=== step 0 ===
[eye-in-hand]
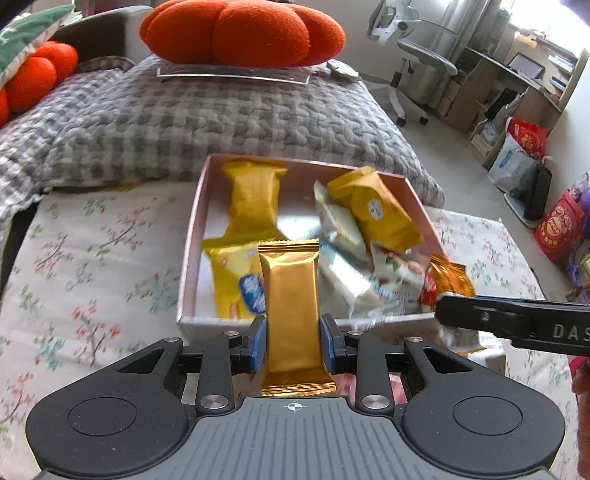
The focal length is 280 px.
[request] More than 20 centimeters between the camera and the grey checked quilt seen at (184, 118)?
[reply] Yes.
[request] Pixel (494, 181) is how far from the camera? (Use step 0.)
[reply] 135.6 centimeters.
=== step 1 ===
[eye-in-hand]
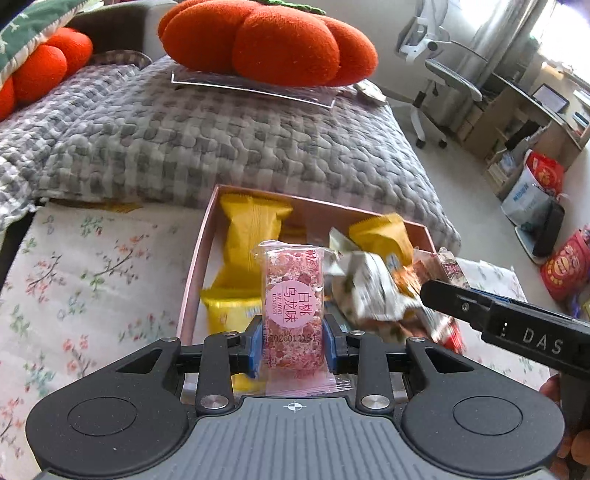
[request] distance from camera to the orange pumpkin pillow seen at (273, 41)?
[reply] 25.5 centimeters.
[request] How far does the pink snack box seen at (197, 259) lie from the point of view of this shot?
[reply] 21.8 centimeters.
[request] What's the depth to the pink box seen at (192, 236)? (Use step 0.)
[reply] 22.1 centimeters.
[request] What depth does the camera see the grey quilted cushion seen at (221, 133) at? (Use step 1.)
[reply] 27.9 centimeters.
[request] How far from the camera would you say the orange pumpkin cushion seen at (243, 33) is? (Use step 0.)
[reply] 27.3 centimeters.
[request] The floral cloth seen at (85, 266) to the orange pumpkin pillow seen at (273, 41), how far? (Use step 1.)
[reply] 32.4 centimeters.
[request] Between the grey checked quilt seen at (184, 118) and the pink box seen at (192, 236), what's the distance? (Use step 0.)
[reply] 16.8 centimeters.
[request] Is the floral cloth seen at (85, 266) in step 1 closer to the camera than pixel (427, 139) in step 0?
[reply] Yes.
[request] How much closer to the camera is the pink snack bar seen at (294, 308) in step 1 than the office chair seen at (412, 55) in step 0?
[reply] 98.0 centimeters.
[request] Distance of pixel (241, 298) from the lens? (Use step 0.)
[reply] 21.0 centimeters.
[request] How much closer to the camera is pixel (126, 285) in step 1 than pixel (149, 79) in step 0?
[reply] 10.9 centimeters.
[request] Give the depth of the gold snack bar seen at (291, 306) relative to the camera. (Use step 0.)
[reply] 15.4 centimeters.
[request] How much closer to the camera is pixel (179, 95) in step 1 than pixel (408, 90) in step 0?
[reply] 153.8 centimeters.
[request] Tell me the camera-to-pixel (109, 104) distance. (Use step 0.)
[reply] 27.2 centimeters.
